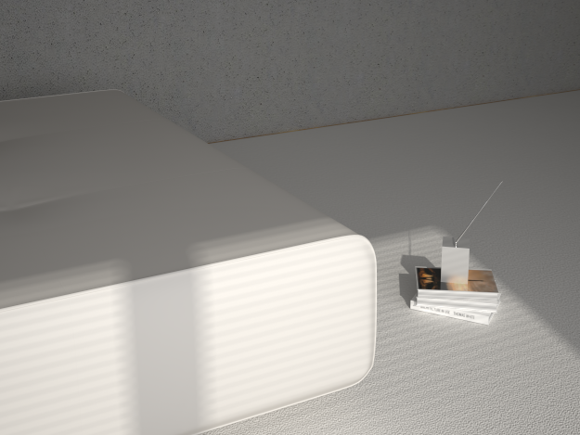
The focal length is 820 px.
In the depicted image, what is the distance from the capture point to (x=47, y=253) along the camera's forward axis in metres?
2.02

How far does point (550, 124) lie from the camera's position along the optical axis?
17.2 ft

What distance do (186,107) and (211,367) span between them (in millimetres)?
2946

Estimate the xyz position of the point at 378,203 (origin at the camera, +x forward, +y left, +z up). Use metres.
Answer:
(3.87, -0.41, 0.07)

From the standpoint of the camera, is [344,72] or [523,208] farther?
[344,72]

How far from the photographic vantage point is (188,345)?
1.96m

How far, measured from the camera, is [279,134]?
5.04 metres

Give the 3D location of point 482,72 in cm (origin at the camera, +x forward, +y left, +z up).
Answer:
(573, -135, 102)

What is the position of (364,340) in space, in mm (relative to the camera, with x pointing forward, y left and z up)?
(2215, -194, -320)

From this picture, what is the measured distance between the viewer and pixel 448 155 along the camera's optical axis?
15.1ft

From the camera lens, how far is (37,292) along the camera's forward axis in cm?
182

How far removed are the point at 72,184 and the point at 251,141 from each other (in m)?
2.45

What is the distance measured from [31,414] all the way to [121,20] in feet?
9.86

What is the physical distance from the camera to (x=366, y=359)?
2.24 meters

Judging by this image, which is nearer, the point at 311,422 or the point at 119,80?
the point at 311,422

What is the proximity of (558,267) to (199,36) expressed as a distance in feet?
8.02

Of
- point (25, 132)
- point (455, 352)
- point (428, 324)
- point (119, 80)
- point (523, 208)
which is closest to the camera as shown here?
point (455, 352)

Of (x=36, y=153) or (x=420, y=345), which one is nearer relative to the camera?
(x=420, y=345)

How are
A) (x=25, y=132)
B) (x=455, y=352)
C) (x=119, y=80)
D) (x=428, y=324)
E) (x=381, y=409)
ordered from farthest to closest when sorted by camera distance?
1. (x=119, y=80)
2. (x=25, y=132)
3. (x=428, y=324)
4. (x=455, y=352)
5. (x=381, y=409)

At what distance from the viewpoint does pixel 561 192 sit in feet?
13.2

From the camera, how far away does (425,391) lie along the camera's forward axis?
7.90ft

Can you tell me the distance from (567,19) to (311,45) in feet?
7.10

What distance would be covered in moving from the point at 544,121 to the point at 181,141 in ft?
10.2
